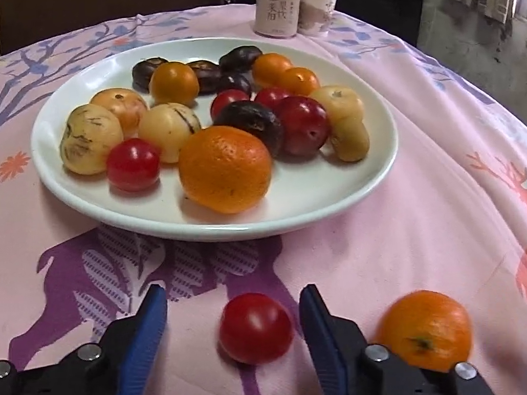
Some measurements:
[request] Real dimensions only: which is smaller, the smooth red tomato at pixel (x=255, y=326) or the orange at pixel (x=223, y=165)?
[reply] the smooth red tomato
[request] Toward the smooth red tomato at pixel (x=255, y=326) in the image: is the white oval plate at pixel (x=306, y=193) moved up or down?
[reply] down
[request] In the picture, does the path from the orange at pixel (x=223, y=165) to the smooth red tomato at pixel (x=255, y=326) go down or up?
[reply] down
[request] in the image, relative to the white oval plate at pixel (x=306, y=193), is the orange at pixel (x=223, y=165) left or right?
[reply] left
